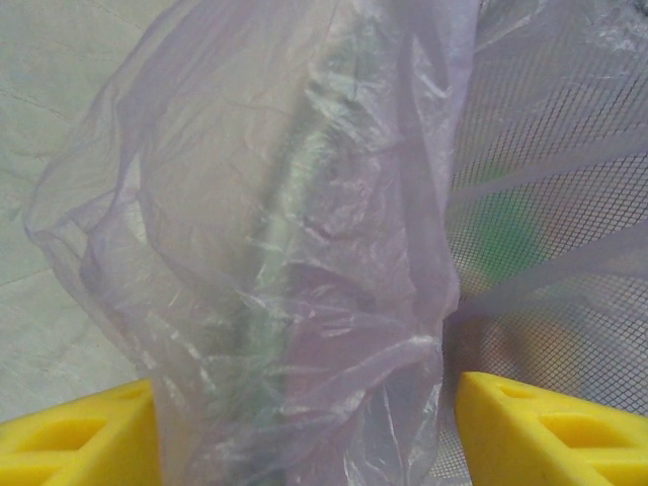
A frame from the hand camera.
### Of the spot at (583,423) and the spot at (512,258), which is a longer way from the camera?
spot at (512,258)

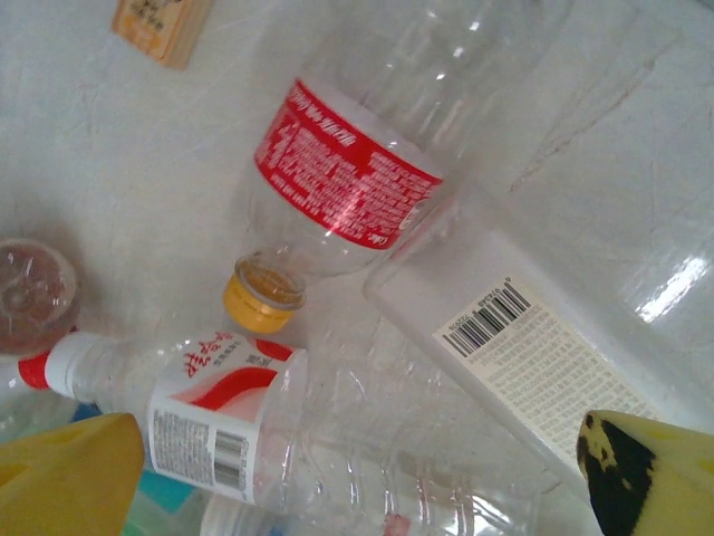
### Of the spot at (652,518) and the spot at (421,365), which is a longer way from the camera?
spot at (421,365)

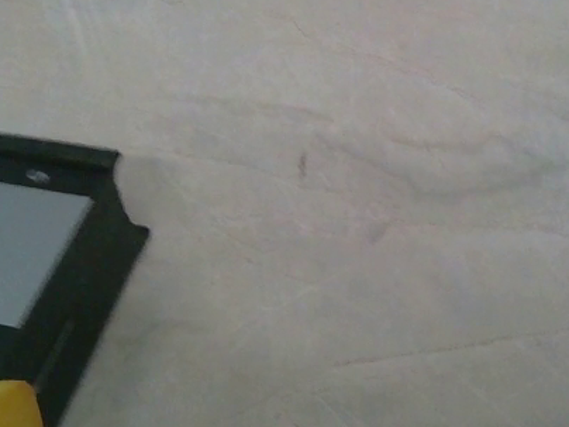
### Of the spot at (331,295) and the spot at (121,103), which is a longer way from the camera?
spot at (121,103)

